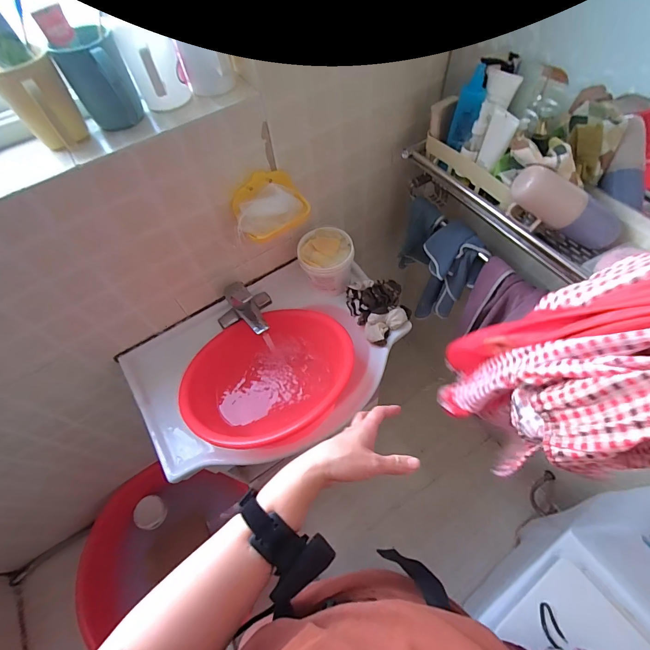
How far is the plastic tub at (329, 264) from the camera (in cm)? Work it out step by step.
Edges: (326, 226), (326, 292)
True size ≈ 15.7 cm
Size in the image = 292 − 226 = 66 px
Focal length ≈ 350 px
Distance from the camera = focal length × true size ÷ size in the image = 350 × 15.7 ÷ 66 = 83.3 cm
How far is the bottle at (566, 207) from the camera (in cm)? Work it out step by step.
Edges: (515, 177), (618, 241)
True size ≈ 20.8 cm
Size in the image = √((618 − 515)² + (241 − 177)²) = 121 px
Distance from the camera = focal length × true size ÷ size in the image = 350 × 20.8 ÷ 121 = 60.2 cm
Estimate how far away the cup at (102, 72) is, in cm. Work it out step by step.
Edges: (74, 29), (137, 124)
True size ≈ 16.4 cm
Size in the image = √((137 − 74)² + (124 − 29)²) = 114 px
Distance from the camera = focal length × true size ÷ size in the image = 350 × 16.4 ÷ 114 = 50.4 cm
